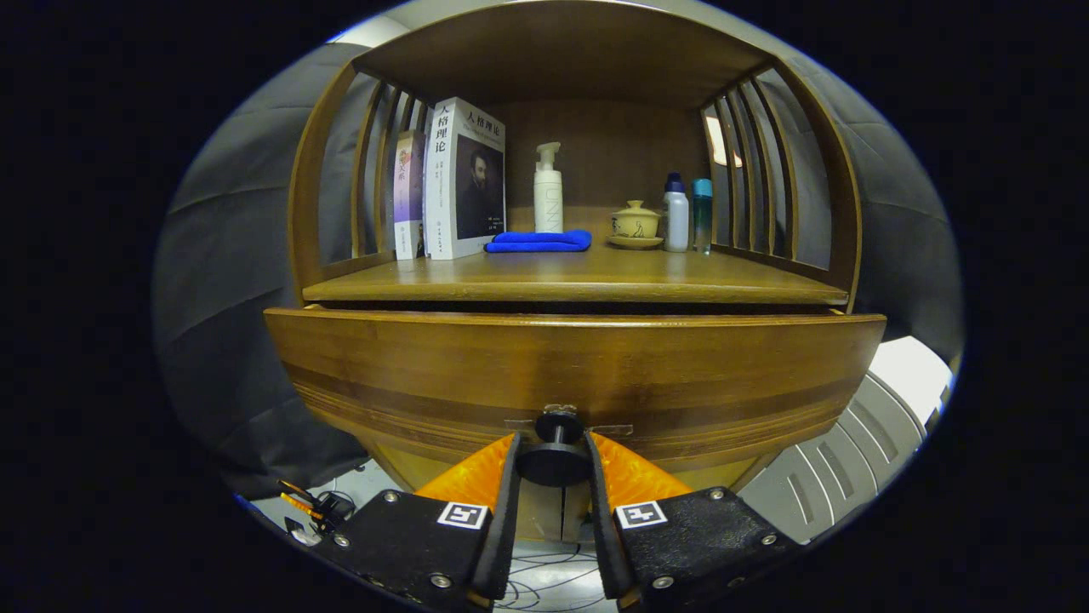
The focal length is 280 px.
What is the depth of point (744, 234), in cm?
33.7
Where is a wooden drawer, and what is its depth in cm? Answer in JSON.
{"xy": [570, 375], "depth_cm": 12.7}
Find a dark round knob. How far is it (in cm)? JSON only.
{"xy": [553, 462], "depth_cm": 10.5}
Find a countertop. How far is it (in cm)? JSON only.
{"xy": [578, 277], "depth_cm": 18.7}
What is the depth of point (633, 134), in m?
0.41
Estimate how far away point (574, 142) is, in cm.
43.3
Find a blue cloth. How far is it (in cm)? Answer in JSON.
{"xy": [539, 242], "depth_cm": 36.8}
